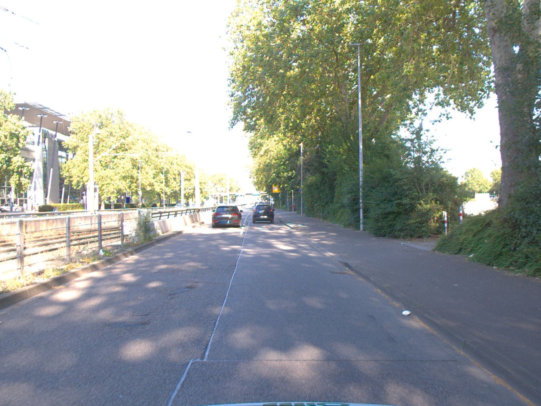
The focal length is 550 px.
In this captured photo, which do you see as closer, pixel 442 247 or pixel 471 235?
pixel 471 235

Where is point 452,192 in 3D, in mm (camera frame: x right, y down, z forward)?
(6799, -390, 20338)

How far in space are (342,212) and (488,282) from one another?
2407 centimetres

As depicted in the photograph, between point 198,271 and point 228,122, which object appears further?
point 228,122

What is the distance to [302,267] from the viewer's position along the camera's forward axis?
1376 centimetres

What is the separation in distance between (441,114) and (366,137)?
11807mm

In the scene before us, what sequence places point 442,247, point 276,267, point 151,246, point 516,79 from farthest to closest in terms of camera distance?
1. point 151,246
2. point 442,247
3. point 276,267
4. point 516,79

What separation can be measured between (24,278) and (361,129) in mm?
24973

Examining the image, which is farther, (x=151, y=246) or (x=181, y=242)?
(x=181, y=242)

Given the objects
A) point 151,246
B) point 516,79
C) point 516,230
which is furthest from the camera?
point 151,246

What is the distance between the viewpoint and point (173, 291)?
32.0ft

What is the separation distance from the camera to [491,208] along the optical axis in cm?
1340

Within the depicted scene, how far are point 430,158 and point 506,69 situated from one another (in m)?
6.58

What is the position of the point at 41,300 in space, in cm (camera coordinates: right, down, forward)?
(-364, 148, 874)

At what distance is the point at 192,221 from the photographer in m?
37.4

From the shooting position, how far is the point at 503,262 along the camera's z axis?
11299mm

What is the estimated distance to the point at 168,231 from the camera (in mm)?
26609

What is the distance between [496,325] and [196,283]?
19.6 feet

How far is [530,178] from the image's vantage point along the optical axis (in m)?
11.1

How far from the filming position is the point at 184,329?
269 inches

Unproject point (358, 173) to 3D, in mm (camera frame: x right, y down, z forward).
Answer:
(4895, -1573, 30295)

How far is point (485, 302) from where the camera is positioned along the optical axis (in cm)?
777

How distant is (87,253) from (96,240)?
1115 millimetres
